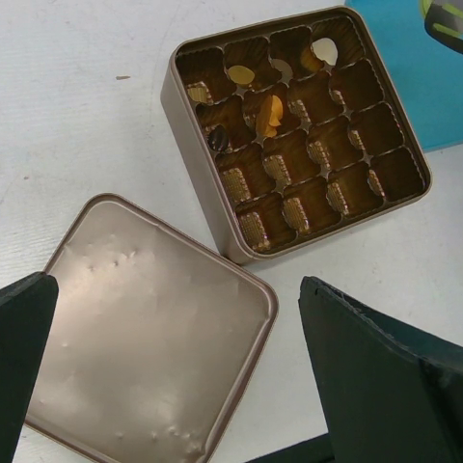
Would a rule saying the gripper must be to the left of the orange cookie, in the camera's view, be satisfied?
Answer:
Yes
From the wrist camera's view, if the gripper slides right, is it moving away from or toward the orange cookie?
Answer:
Toward
